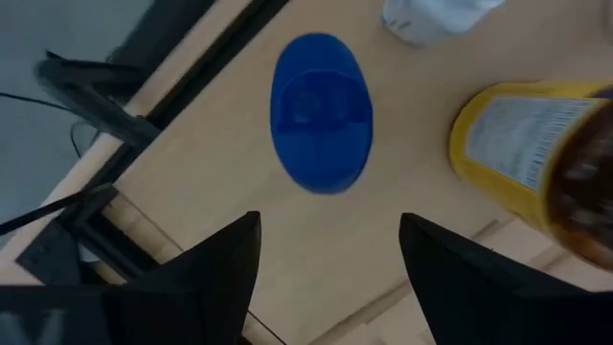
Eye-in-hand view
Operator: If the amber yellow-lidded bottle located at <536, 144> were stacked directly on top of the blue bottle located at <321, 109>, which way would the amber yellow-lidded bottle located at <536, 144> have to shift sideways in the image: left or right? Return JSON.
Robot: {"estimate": "left"}
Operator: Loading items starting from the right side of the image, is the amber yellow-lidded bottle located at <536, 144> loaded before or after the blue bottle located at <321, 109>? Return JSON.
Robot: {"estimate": "before"}
